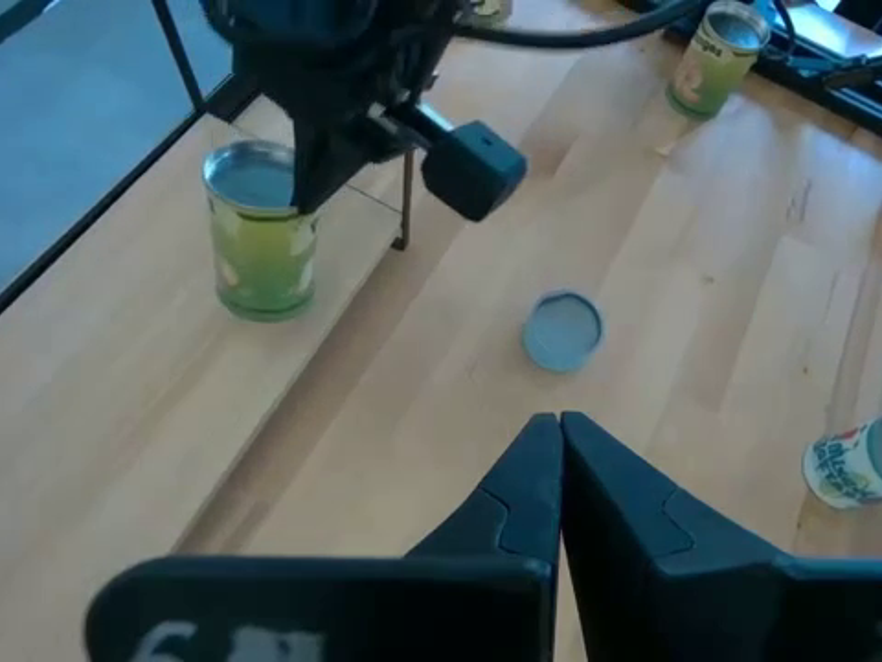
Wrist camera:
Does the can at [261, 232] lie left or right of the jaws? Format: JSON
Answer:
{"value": "left"}
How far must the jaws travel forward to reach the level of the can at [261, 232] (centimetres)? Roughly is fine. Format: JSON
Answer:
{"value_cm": 27}
